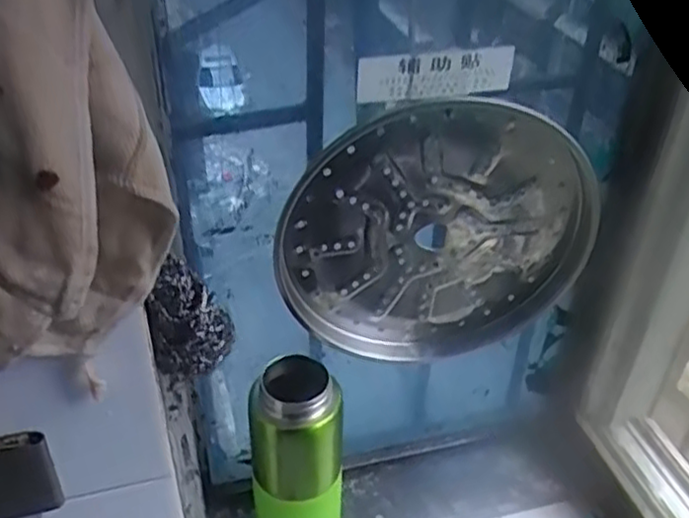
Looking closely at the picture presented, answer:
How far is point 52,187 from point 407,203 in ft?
0.998

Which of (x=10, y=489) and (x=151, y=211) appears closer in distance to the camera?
(x=151, y=211)

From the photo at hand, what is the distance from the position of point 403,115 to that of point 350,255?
0.393ft

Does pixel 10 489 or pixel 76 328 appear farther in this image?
pixel 10 489

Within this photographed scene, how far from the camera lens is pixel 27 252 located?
250mm

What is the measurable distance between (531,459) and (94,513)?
423 mm

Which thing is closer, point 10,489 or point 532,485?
point 10,489

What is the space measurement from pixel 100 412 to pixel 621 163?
1.399 feet

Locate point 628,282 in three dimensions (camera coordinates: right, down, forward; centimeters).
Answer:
(24.4, 2.0, 62.2)

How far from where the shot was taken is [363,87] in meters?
0.476

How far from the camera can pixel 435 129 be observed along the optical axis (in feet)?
1.582

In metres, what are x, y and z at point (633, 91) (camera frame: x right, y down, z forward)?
(0.216, -0.125, 0.540)

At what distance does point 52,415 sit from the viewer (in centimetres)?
38.2

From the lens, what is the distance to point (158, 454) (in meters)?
0.426

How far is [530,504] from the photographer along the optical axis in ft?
2.210

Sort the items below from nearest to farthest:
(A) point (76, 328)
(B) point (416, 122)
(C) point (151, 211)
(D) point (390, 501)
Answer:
(C) point (151, 211) → (A) point (76, 328) → (B) point (416, 122) → (D) point (390, 501)

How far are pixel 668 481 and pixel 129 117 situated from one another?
609 millimetres

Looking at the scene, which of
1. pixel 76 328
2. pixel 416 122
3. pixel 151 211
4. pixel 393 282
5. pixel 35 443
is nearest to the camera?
pixel 151 211

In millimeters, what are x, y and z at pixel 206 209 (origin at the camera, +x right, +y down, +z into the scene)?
(-95, -35, 501)

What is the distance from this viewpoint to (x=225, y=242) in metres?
0.511

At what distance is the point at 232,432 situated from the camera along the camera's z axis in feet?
2.047

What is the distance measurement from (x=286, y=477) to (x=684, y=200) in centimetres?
38.5

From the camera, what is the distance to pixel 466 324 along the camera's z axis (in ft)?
1.973
